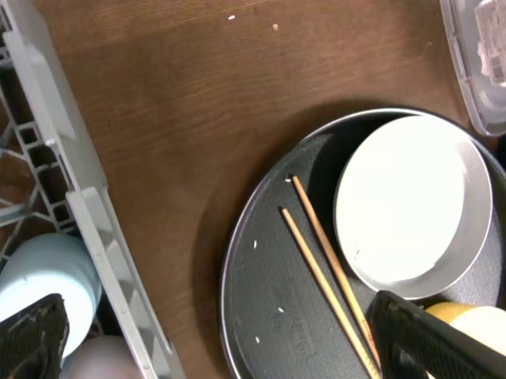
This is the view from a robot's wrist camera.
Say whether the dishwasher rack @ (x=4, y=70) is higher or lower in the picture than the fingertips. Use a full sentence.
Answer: In the picture, the dishwasher rack @ (x=4, y=70) appears higher than the fingertips.
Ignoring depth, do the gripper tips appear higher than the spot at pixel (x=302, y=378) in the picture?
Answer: Yes.
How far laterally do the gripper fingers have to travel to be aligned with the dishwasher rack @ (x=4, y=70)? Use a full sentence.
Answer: To line the gripper up with the dishwasher rack @ (x=4, y=70), it needs to move 17.4 cm to the left.
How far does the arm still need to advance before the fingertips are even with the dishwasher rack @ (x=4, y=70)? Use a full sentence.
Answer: The dishwasher rack @ (x=4, y=70) lies ahead of the gripper tips, along the gripper axis, by 21.6 cm.
